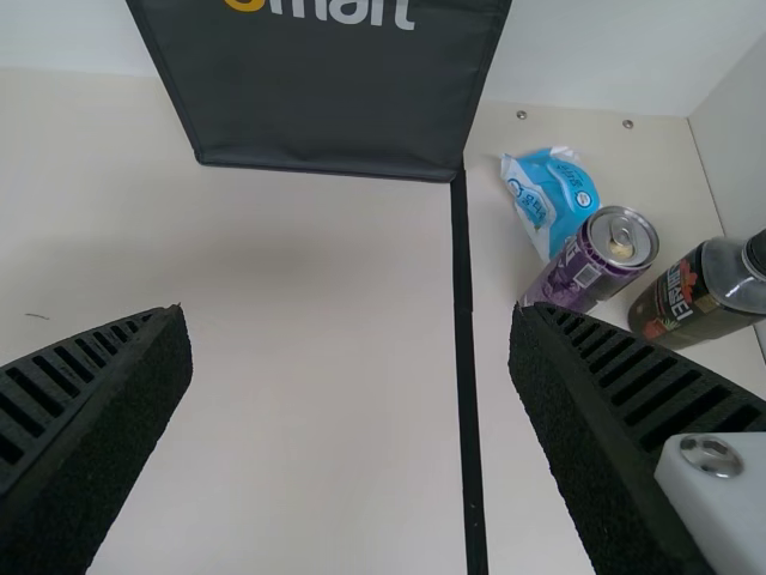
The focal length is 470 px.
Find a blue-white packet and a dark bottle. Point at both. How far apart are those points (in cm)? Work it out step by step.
Blue-white packet: at (554, 192), depth ≈ 47.0 cm
Dark bottle: at (709, 296), depth ≈ 36.9 cm
Gap in the image plane ≈ 13.4 cm
Depth gap = 47.0 − 36.9 = 10.1 cm
Distance = √(gap in the image plane² + depth gap²) = √(13.4² + 10.1²) = 16.8 cm
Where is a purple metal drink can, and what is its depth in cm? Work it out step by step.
Pixel: (613, 248)
Edge pixels: (566, 245), (615, 293)
Span in pixels = √((615 − 566)² + (293 − 245)²) = 69 px
Physical span ≈ 5.1 cm
Depth = focal length × physical span ÷ span in pixels = 470 × 5.1 ÷ 69 = 34.7 cm
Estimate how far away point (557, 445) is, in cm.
8.7
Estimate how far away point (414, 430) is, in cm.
42.1
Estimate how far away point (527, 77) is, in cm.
56.5
